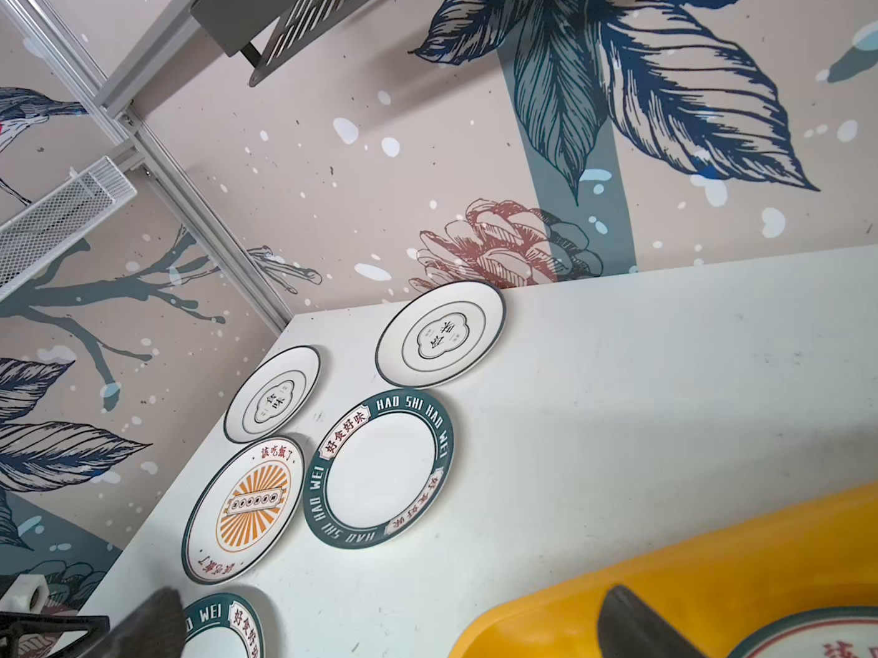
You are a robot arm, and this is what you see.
- Is the rim-lettered plate at (384, 454) narrow enough for fingers limited to a 10 cm opening?
(A) No
(B) Yes
- (A)
- Choose up or down. In the frame, which way is the rim-lettered plate at (384, 454) from the lettered plate at (442, 332)?
(A) up
(B) down
- (B)
